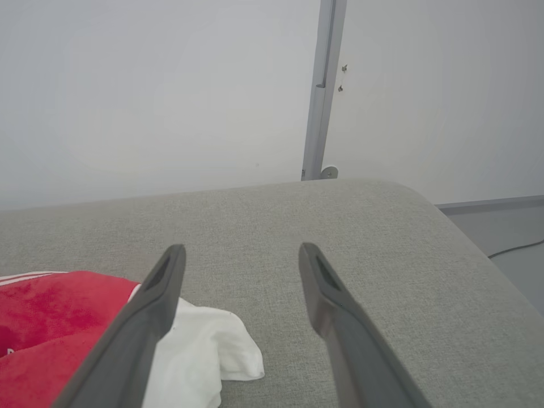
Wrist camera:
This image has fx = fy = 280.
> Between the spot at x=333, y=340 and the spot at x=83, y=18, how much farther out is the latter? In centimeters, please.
The spot at x=83, y=18 is 30.9 cm farther back.
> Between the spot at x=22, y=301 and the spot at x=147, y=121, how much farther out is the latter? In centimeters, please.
The spot at x=147, y=121 is 30.0 cm farther back.
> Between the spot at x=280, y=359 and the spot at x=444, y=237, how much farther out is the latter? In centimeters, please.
The spot at x=444, y=237 is 14.1 cm farther back.
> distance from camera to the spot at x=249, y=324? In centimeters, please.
Depth: 25.6 cm.
